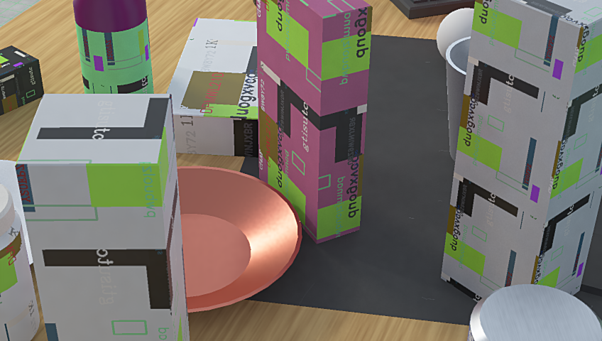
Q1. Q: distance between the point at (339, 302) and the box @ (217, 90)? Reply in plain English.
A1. The point at (339, 302) and the box @ (217, 90) are 24.4 centimetres apart.

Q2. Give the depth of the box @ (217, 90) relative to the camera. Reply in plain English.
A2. The distance from the camera to the box @ (217, 90) is 81.3 centimetres.

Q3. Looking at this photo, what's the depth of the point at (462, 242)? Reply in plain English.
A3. The depth of the point at (462, 242) is 64.4 centimetres.

